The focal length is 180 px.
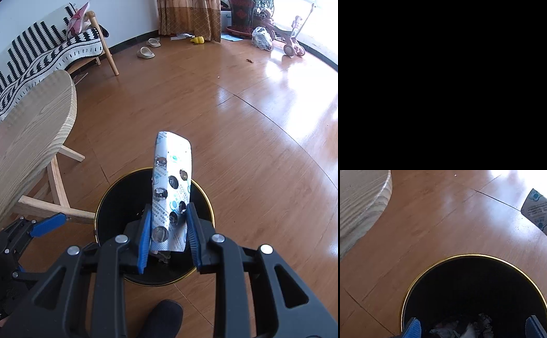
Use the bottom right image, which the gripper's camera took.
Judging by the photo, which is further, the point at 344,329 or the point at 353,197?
the point at 344,329

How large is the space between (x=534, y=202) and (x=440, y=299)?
286 millimetres

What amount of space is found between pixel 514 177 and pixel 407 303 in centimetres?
118.2

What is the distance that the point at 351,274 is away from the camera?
1.917 ft

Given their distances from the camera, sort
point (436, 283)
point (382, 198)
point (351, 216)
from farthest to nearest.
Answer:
point (436, 283) → point (382, 198) → point (351, 216)

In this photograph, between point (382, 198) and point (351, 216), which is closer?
point (351, 216)

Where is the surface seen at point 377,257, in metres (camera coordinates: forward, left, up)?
(0.634, 0.247, -0.006)

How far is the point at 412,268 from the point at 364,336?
0.278m

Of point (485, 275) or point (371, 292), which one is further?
point (371, 292)

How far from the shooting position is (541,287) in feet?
1.848

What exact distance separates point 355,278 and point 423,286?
1.293 ft

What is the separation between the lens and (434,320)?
0.397 metres

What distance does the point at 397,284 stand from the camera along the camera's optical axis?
0.565 meters

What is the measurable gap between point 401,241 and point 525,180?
96.2cm

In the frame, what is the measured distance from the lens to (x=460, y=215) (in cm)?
78.7

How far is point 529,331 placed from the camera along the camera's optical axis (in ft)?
0.296

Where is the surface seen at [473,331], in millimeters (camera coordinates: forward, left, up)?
(403, -70, -190)

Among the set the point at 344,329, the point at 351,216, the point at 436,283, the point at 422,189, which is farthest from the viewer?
the point at 422,189

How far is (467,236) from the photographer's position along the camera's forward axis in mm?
703

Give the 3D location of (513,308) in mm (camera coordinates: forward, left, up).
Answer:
(346, -150, -117)

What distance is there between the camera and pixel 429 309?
364 mm

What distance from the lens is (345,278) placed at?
57.4 centimetres

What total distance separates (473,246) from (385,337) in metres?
0.448
